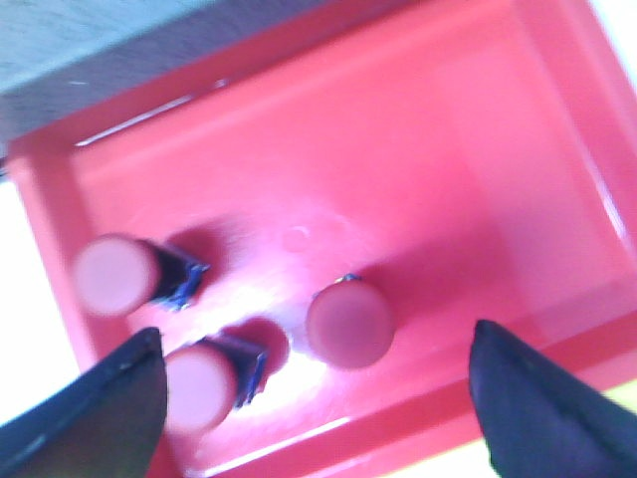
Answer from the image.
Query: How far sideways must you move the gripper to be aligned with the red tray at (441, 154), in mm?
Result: 71 mm to the right.
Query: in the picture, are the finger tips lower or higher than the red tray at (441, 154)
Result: Lower.
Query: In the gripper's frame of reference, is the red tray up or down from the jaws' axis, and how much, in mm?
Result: 9 mm up.
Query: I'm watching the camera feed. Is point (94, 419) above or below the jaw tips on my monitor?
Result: Below.
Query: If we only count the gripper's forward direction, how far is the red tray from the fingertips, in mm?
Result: ~192 mm.
